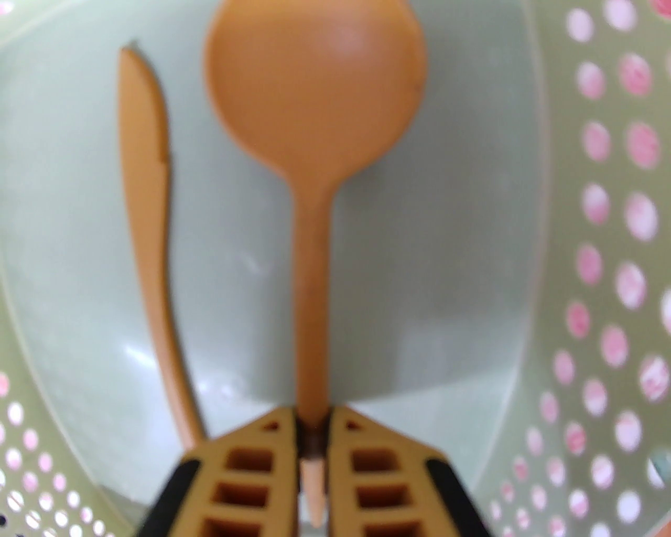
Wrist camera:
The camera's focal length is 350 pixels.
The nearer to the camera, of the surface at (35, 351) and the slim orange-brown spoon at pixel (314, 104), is the slim orange-brown spoon at pixel (314, 104).
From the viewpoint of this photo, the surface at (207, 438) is 10.4cm away.
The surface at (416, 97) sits 6.2cm from the camera.
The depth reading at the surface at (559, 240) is 7.7cm.
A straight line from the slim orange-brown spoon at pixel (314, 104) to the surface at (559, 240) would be 7.3cm long.
